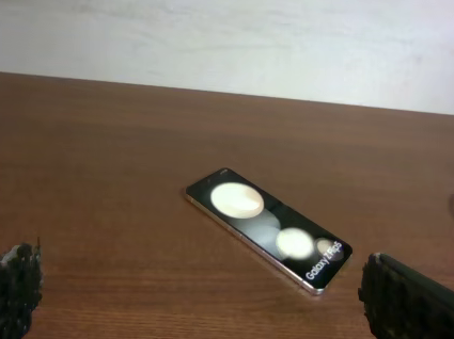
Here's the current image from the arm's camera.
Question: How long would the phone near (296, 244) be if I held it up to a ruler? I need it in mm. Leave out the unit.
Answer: 167

